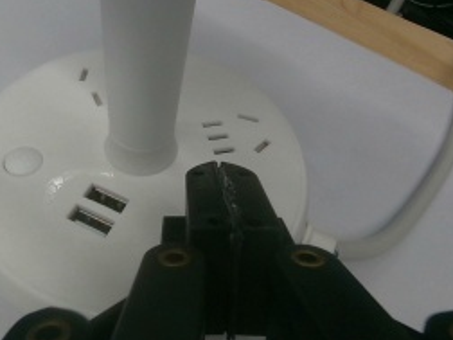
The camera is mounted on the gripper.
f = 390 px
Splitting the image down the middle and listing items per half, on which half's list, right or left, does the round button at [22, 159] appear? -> Left.
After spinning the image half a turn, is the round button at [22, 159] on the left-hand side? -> No.
